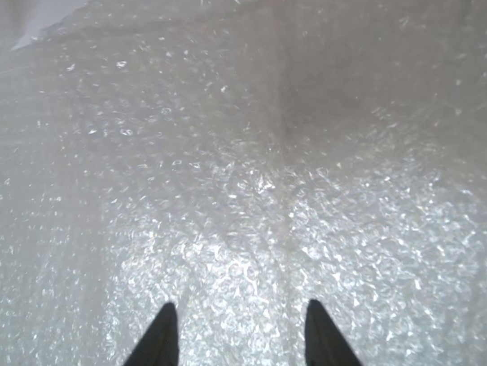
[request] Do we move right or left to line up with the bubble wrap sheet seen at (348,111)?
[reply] Right, no doubt.
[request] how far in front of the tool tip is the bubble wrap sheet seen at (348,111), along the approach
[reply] About 8.1 cm.
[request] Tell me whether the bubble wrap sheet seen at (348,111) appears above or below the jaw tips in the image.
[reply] In the image, the bubble wrap sheet seen at (348,111) is above the jaw tips.
